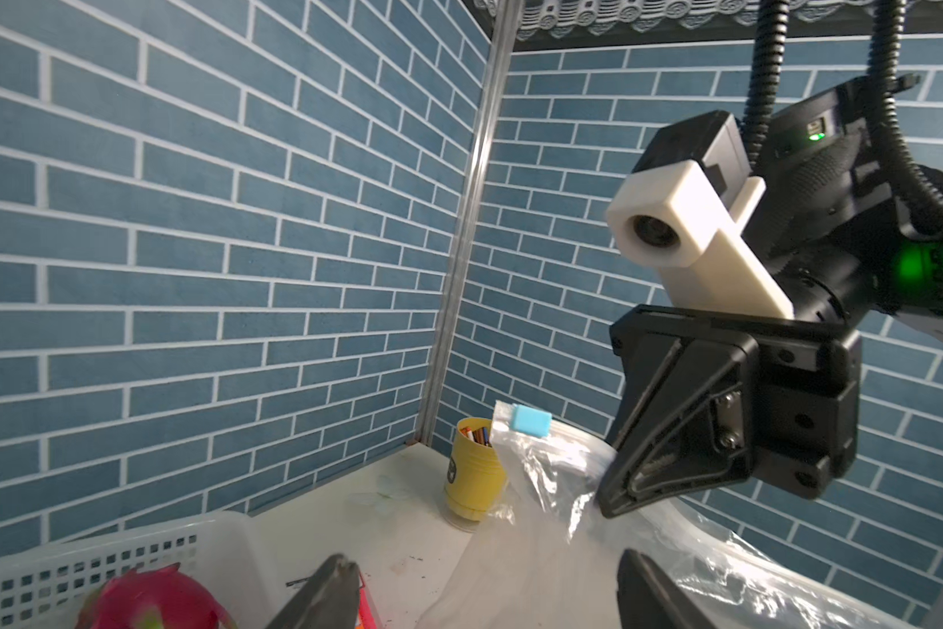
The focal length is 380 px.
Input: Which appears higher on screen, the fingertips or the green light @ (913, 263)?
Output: the green light @ (913, 263)
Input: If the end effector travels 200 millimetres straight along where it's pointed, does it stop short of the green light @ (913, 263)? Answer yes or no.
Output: no
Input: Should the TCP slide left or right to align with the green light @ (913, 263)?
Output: right
